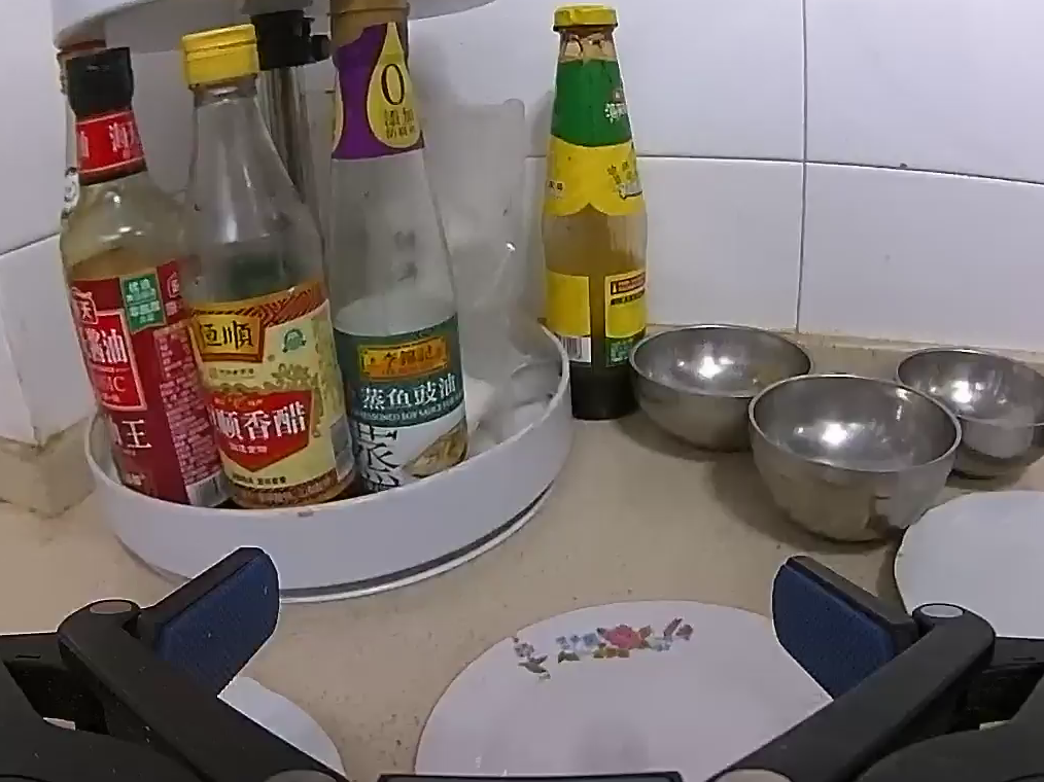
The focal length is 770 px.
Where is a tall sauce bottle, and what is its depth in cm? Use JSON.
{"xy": [593, 188], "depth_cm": 45.7}
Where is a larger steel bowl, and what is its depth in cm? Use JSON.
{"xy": [856, 476], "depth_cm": 33.2}
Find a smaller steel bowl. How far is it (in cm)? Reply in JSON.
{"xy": [987, 397], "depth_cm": 43.7}
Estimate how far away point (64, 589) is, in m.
0.358
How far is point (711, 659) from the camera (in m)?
0.296
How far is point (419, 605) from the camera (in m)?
0.353
